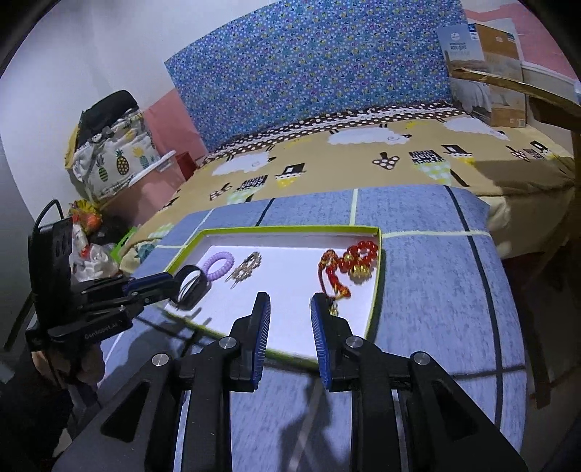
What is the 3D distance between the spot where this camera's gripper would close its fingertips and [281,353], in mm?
53

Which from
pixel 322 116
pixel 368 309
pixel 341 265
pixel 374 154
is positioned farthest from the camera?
pixel 322 116

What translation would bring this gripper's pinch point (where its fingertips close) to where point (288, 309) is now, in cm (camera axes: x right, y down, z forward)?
(-0.1, 3.1, 9.4)

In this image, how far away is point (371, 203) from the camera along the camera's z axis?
31.3 centimetres

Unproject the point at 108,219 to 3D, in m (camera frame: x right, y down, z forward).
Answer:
(-1.035, -0.140, 0.973)

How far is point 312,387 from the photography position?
0.507ft

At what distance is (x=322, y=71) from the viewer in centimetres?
97.2

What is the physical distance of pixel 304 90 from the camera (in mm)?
1074

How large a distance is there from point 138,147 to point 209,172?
0.436 meters

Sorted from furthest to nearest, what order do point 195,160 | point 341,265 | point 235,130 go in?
point 195,160
point 235,130
point 341,265

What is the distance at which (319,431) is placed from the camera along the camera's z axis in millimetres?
124

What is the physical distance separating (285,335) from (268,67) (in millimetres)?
1377

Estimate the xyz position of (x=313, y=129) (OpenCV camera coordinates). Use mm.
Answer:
(128, -601, 1059)

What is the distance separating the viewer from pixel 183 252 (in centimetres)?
32.4

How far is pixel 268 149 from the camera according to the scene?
100.4 centimetres

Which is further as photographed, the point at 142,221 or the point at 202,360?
the point at 142,221

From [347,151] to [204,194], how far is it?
541 millimetres

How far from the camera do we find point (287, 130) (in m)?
1.171

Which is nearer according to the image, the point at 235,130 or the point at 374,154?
the point at 374,154

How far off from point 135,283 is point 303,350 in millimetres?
182

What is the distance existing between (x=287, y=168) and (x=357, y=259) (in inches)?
22.56

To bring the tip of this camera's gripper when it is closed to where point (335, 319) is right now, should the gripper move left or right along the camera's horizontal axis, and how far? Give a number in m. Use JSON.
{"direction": "right", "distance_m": 0.020}

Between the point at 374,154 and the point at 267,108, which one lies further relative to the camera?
the point at 267,108

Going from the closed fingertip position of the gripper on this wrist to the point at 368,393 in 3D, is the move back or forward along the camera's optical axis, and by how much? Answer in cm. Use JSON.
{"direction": "back", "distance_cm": 7.7}

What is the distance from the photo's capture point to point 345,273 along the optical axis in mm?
235

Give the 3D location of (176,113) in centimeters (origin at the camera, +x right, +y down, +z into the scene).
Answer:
(-80.3, -93.1, 125.7)

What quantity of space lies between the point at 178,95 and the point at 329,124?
1069 millimetres
